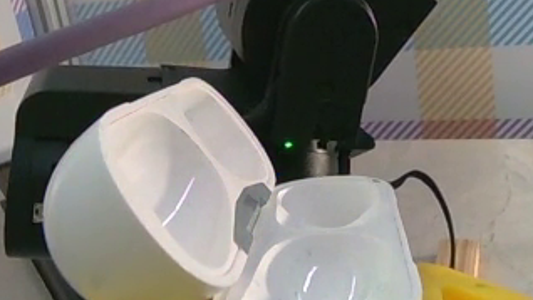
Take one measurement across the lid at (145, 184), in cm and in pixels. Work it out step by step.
Real size: about 2.4 cm
Opposite edges: (102, 116), (216, 294)
Size in pixels = sqrt((216 - 102)^2 + (294 - 116)^2) = 211 px
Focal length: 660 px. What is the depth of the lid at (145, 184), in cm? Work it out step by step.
Distance from the camera = focal length * real size / size in pixels = 660 * 2.4 / 211 = 7.5 cm
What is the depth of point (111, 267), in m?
0.070
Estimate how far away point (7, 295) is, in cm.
53.1
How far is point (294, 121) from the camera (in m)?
0.224
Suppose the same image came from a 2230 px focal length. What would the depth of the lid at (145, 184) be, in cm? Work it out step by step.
Distance from the camera = focal length * real size / size in pixels = 2230 * 2.4 / 211 = 25.4 cm
